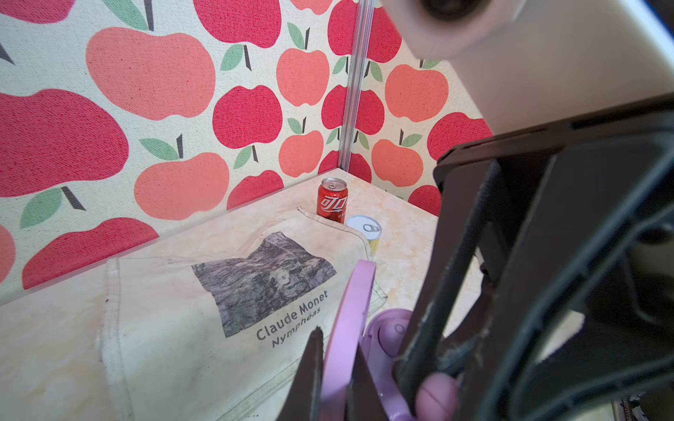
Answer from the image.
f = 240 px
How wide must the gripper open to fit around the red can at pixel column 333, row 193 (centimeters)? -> Roughly 6.1 centimeters.
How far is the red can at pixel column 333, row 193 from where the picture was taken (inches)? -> Somewhere near 18.9 inches.
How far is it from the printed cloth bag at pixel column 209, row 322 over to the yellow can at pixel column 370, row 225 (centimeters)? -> Close to 32.6 centimeters.
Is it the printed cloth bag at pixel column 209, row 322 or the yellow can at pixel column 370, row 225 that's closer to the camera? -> It's the printed cloth bag.
